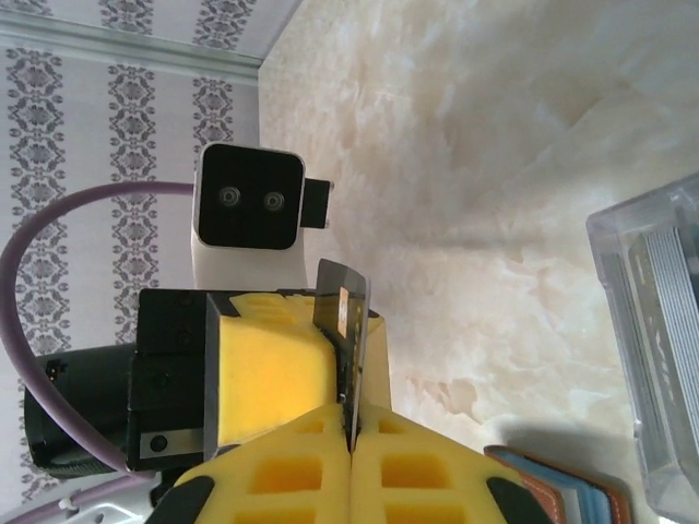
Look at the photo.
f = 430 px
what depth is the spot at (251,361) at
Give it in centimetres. 11.0 cm
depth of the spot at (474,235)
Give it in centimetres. 27.8 cm
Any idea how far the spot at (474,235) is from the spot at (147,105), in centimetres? 67.2 cm
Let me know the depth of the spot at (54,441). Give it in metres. 0.201 m
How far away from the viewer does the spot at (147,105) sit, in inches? 28.7 in
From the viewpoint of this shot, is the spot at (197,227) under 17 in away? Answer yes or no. yes
